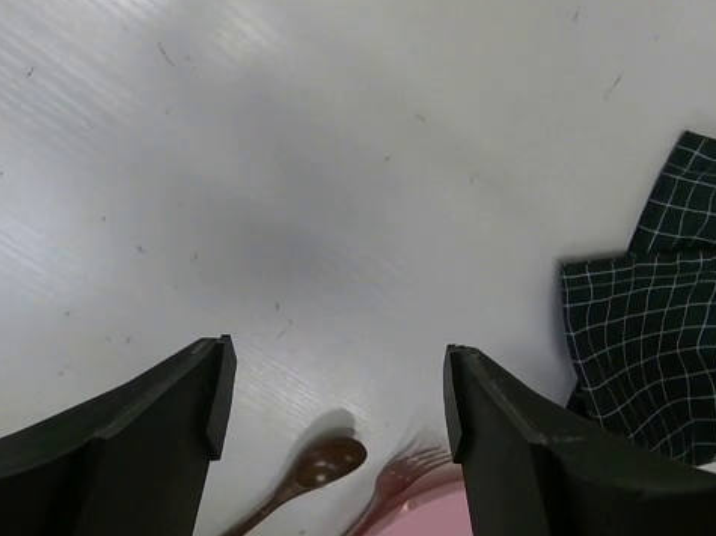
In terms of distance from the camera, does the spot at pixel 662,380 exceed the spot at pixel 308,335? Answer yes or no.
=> Yes.
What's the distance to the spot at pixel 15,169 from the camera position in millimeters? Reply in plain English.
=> Along the camera's viewing axis, the spot at pixel 15,169 is 263 mm out.
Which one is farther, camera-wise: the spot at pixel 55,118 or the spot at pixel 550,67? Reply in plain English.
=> Seen from the camera, of the spot at pixel 55,118 and the spot at pixel 550,67 the further one is the spot at pixel 550,67.
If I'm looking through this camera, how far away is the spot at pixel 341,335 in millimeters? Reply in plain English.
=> The estimated depth of the spot at pixel 341,335 from the camera is 338 mm.
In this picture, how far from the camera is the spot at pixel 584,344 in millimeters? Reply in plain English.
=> The spot at pixel 584,344 has a depth from the camera of 356 mm.
